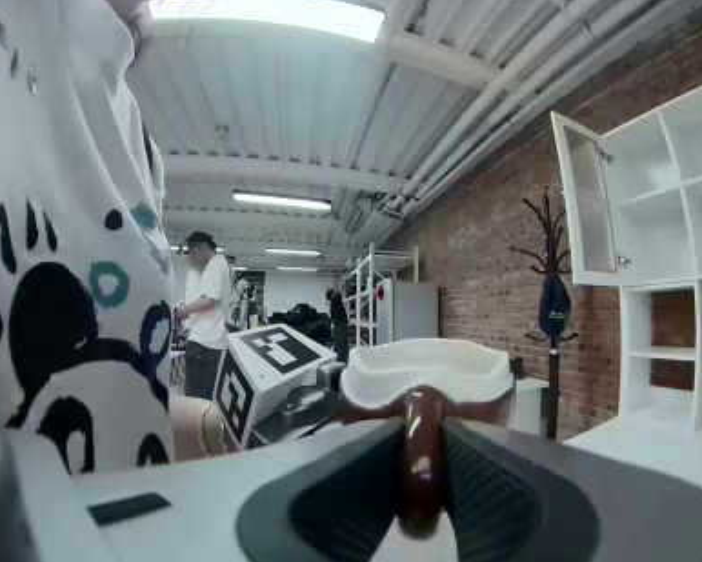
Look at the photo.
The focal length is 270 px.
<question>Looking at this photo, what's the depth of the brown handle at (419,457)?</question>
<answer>The brown handle at (419,457) has a depth from the camera of 3.7 in.</answer>
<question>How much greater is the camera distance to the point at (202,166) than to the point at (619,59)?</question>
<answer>The offset in depth of the point at (202,166) relative to the point at (619,59) is 94.4 in.</answer>
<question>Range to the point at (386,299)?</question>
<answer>From the lens, the point at (386,299) is about 112.1 in away.</answer>
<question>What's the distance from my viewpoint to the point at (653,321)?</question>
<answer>In this image, the depth of the point at (653,321) is roughly 28.6 in.</answer>
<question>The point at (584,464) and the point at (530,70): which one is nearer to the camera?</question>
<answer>Between the point at (584,464) and the point at (530,70), the one that comes first in depth is the point at (584,464).</answer>
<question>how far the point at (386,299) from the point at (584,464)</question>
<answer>The 3D distance between the point at (386,299) and the point at (584,464) comes to 111.1 in.</answer>
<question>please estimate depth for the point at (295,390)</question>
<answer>Relative to the camera, the point at (295,390) sits at a depth of 8.0 in.</answer>
